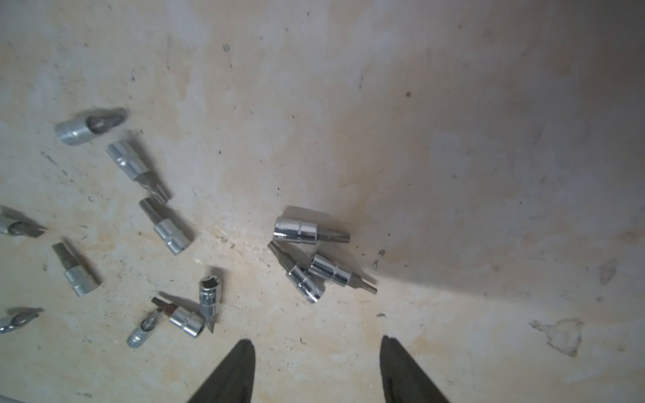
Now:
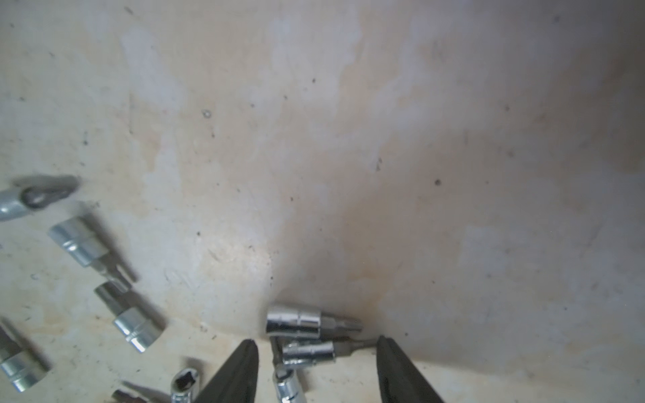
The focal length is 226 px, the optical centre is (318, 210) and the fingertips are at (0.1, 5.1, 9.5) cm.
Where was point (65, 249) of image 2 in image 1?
[118, 163]
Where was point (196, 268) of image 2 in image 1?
[218, 184]
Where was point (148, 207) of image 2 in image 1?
[181, 131]
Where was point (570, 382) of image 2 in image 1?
[530, 273]
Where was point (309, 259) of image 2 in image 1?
[308, 170]
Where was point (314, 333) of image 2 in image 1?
[312, 239]
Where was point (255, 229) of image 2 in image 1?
[264, 146]
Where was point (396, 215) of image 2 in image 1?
[376, 126]
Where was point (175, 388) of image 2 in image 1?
[202, 287]
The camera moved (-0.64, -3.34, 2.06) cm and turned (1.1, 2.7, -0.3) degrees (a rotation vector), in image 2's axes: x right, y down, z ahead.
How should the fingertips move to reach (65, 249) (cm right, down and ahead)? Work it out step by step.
Same point in image 1: (118, 163)
Lens distortion: small, but non-square pixels can throw off triangulation
Estimated depth: about 8.7 cm
Right of the camera = (x - centre x) * depth / focal length = (65 - 318) * 8.7 / 226 = -9.7 cm
Down from the camera = (y - centre y) * depth / focal length = (249 - 210) * 8.7 / 226 = 1.5 cm
Offset = (right, down, depth) - fingertips = (-9.7, 1.5, 8.7) - (0.1, 5.1, 9.5) = (-9.8, -3.6, -0.8) cm
Is that point where the fingertips would close? no
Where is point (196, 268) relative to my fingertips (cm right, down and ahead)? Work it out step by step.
Same point in image 1: (218, 184)
Lens distortion: small
Corrected for the turn = (218, 184) rotated by (-1.1, -2.7, 0.3) degrees = (205, 187)
Disparity in y = 187 - 268 = -81 px
Pixels from centre = 187 - 210 = -23 px
Depth = (focal length * move down - pixels from centre * move ahead) / disparity = (226 * (-3.34) - (-23) * 2.06) / (-81) = (-754.84 - (-47.38)) / (-81) = -707.46 / (-81) = 8.7 cm
Right of the camera = (x - centre x) * depth / focal length = (196 - 318) * 8.7 / 226 = -4.7 cm
Down from the camera = (y - centre y) * depth / focal length = (268 - 210) * 8.7 / 226 = 2.2 cm
Offset = (right, down, depth) - fingertips = (-4.7, 2.2, 8.7) - (0.1, 5.1, 9.5) = (-4.8, -2.9, -0.8) cm
Is that point where the fingertips would close? no
